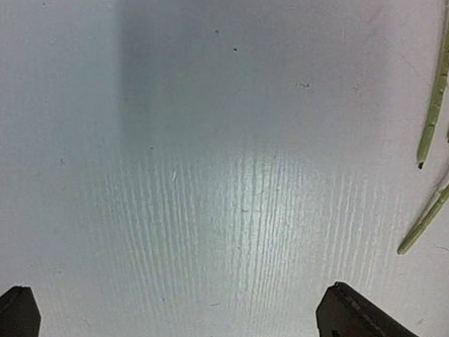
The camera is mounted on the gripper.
Vertical offset of the flowers at (447, 43) w.r.t. gripper axis, gripper frame. Roughly is fine.
Answer:
up: 67mm
How far must I push the gripper forward so the fingertips line up with the flowers at (447, 43)? Roughly is fine.
Answer:
91mm
Is the target, the flowers at (447, 43), left or right of where the fingers are?
Answer:
right
